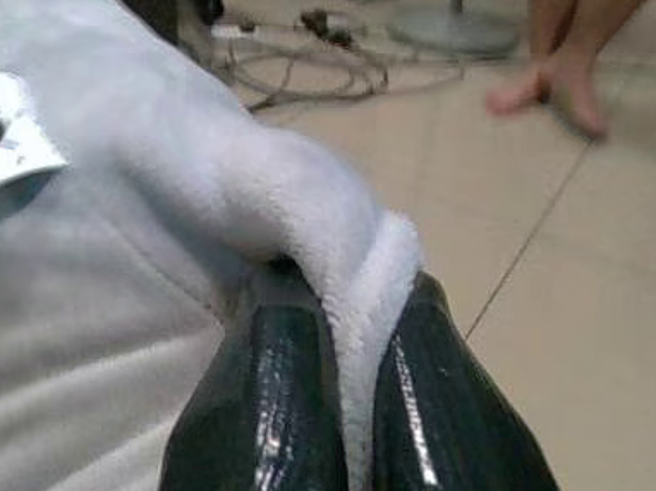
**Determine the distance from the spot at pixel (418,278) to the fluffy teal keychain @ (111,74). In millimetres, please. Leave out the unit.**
fluffy teal keychain not found

